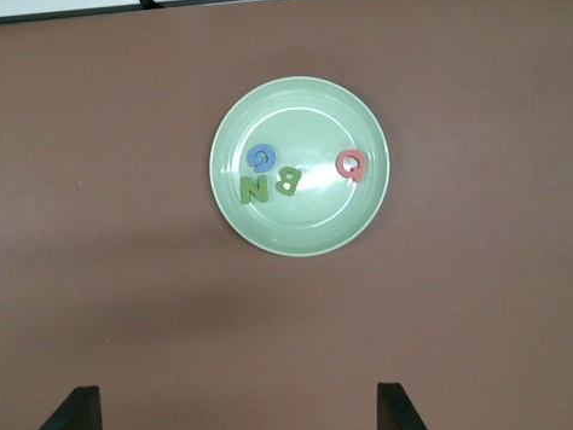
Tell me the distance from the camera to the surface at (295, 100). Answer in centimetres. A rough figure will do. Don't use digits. Fifty-two centimetres
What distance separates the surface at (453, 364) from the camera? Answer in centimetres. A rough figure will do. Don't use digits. Fifty-four centimetres
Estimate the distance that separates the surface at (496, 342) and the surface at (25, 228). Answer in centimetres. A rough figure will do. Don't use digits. Fifty-six centimetres
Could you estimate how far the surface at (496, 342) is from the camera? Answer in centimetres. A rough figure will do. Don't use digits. Fifty-four centimetres
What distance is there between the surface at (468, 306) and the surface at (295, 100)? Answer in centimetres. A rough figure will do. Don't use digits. Thirty centimetres
